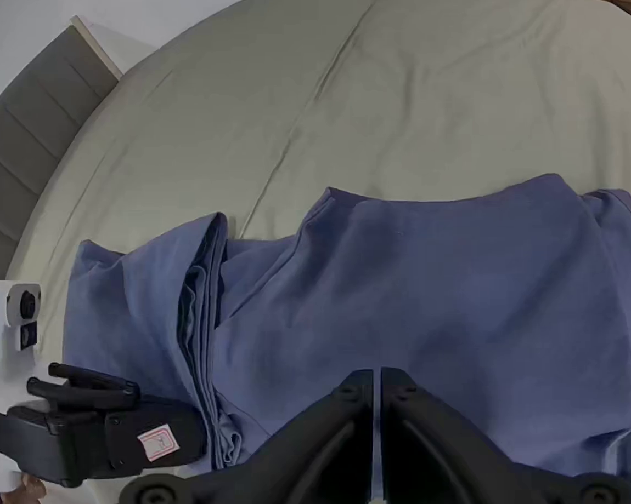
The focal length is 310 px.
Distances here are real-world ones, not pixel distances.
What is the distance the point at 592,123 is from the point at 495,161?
0.327 feet

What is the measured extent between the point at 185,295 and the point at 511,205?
0.226 m

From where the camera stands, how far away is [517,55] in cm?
22.2

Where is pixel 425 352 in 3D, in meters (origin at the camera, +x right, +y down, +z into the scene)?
(0.053, 0.051, 0.142)

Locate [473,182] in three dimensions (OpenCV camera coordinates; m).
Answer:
(0.102, -0.046, 0.183)

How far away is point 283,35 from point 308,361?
49.8 cm

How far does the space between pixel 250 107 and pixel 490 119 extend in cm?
26.2

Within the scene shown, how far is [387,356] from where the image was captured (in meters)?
0.146

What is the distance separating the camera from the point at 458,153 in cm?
19.7

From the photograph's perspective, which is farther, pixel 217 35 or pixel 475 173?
pixel 217 35

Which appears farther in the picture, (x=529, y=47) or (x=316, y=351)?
(x=529, y=47)

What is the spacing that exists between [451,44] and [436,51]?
22mm

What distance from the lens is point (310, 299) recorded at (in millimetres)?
181

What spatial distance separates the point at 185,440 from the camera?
0.153 m

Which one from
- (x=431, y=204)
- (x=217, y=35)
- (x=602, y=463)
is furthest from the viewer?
(x=217, y=35)

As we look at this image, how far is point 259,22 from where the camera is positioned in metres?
0.544

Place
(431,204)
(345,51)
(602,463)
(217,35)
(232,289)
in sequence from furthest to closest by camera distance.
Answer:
(217,35) → (345,51) → (232,289) → (431,204) → (602,463)

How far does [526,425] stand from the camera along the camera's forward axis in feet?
0.352

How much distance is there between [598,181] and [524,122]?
0.074 meters

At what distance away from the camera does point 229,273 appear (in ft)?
0.693

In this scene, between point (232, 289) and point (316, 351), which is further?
point (232, 289)

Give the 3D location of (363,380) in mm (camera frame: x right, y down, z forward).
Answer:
(15, 43, 98)

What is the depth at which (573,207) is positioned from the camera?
0.428 feet
